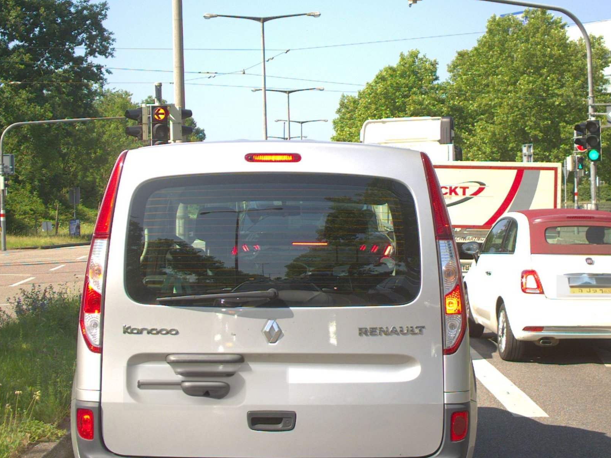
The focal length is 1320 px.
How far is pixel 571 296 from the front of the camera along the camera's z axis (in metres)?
12.3

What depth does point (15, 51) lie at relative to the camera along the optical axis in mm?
71039

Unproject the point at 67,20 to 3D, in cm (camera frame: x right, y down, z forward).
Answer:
(-1358, -1184, 7490)

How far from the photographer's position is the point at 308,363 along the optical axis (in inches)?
209

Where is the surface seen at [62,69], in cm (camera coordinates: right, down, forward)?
(-1436, -937, 7753)

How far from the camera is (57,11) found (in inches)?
2863

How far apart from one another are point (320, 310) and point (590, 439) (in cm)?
384

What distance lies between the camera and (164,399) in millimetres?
5409

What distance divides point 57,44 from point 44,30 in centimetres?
108

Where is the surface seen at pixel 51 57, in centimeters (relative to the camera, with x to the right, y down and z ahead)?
(-1470, -986, 7585)

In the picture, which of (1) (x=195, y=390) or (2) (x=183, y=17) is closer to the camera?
(1) (x=195, y=390)

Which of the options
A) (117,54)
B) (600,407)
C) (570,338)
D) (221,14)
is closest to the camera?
(600,407)

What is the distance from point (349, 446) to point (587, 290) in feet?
24.7

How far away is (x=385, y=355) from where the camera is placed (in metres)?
5.34

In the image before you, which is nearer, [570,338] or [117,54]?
[570,338]

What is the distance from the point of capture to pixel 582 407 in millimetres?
10061

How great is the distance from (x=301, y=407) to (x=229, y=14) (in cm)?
5539

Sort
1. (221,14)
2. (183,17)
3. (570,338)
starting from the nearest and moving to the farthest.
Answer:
(570,338) < (183,17) < (221,14)

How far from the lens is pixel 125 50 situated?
246ft

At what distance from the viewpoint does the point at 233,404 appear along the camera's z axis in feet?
18.1

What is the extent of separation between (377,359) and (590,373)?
7311 mm

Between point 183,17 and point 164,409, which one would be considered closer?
point 164,409

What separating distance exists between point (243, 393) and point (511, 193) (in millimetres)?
15121
